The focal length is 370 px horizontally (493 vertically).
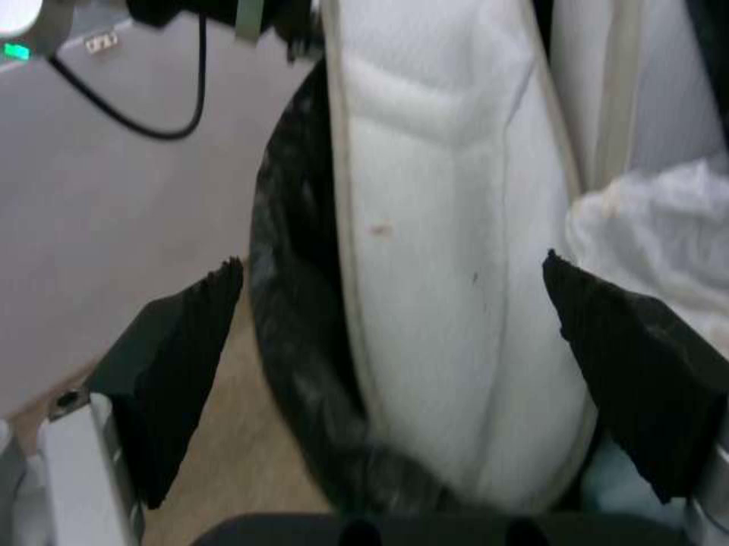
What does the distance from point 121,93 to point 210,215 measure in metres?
0.225

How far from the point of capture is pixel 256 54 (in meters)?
0.704

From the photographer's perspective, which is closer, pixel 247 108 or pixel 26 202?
pixel 26 202

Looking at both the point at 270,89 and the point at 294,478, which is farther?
the point at 270,89

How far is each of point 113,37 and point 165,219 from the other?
0.246 metres

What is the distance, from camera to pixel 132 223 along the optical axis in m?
0.693

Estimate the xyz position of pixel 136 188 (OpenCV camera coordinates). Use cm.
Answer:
(-41.3, -11.4, 67.4)

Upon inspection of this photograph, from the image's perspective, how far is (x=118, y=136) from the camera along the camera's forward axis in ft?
2.063

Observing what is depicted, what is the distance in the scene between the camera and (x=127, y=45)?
591 millimetres

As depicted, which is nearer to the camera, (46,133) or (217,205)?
(46,133)

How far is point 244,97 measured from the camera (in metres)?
0.723

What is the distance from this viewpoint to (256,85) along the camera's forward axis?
728mm

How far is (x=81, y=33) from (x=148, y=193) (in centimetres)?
20.8

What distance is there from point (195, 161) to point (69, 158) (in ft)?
0.631

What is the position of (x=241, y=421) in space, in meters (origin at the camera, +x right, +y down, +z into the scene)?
(-0.215, 0.198, 0.656)

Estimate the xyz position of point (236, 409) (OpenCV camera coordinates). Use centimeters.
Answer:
(-23.0, 18.7, 67.3)

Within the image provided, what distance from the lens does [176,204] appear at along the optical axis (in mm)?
727

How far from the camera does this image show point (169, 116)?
2.172ft

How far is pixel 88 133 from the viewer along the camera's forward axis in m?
0.604

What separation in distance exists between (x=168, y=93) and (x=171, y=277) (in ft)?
0.926

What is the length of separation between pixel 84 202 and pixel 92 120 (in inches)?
4.26
